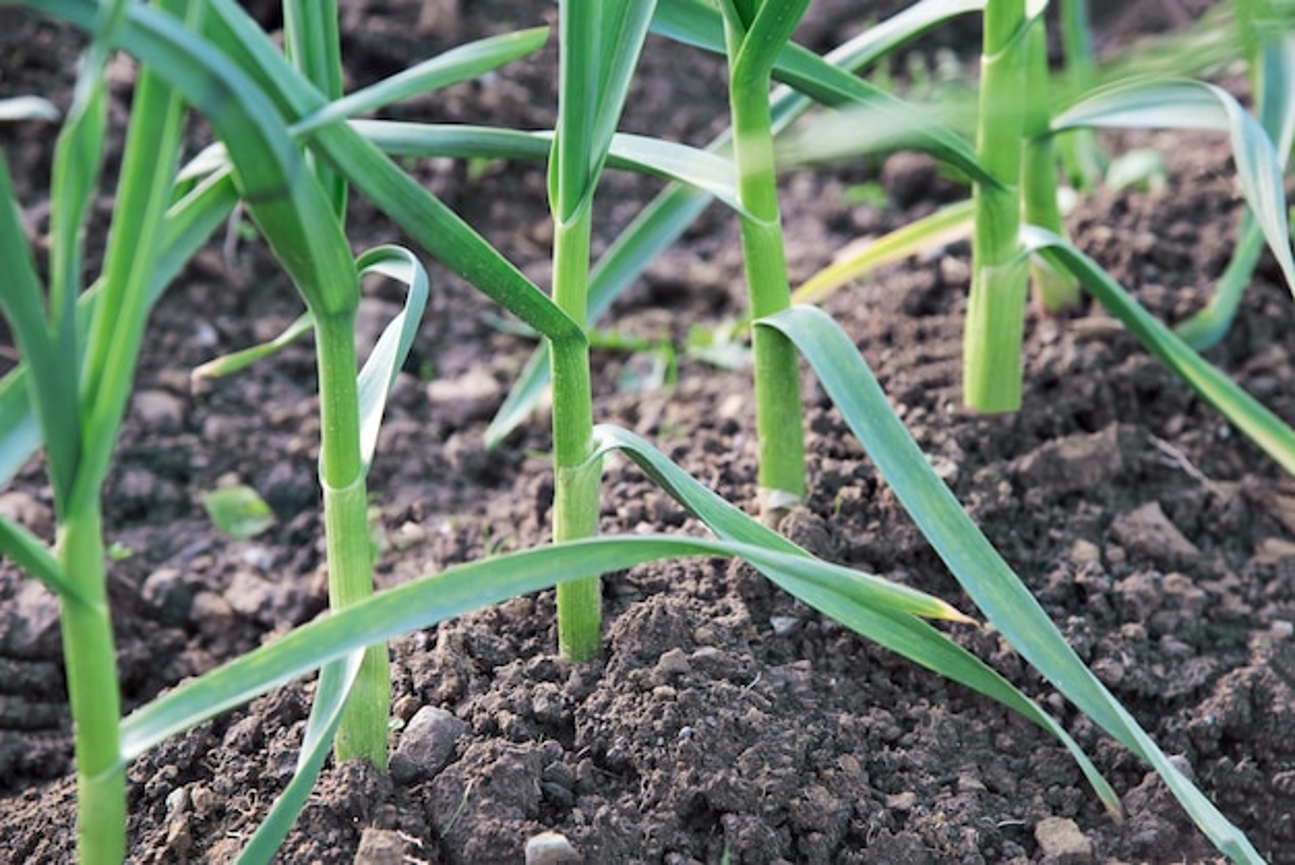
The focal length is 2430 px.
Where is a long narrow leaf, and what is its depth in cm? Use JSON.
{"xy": [452, 605], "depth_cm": 60.0}
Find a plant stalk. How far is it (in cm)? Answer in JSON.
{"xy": [348, 532], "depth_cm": 64.3}
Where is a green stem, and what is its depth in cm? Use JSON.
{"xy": [766, 301], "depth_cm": 74.3}
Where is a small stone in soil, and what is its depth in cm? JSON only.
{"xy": [427, 746], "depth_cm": 68.2}
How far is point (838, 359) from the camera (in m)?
0.70
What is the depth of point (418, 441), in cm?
92.2
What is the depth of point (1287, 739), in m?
0.74
